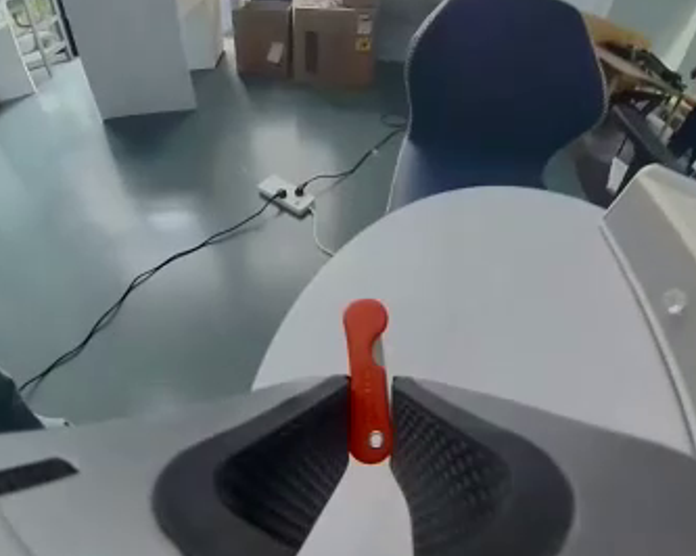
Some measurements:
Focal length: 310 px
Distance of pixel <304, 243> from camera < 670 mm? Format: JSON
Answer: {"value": false}
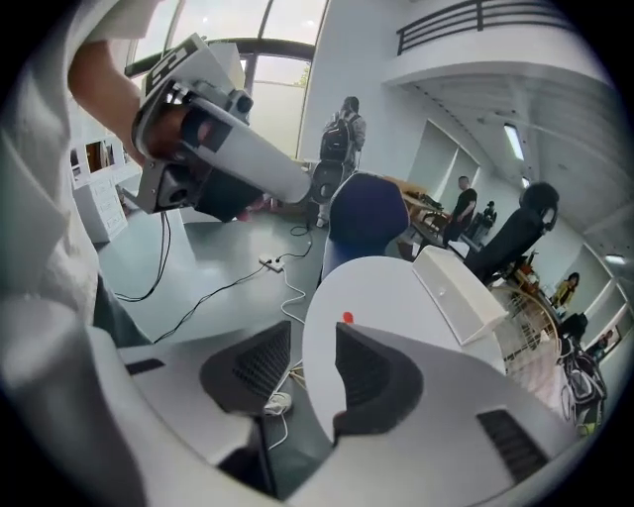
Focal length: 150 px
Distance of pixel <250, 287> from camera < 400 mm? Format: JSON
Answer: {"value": false}
